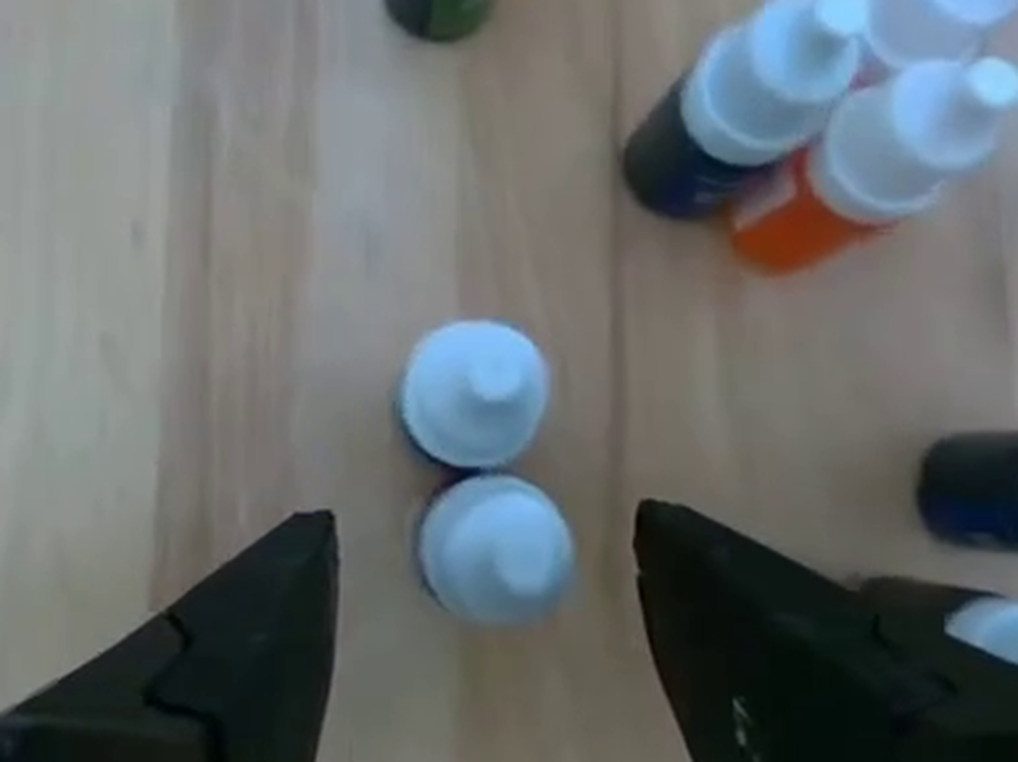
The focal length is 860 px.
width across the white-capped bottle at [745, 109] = 2 centimeters
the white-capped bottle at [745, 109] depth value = 11 centimeters
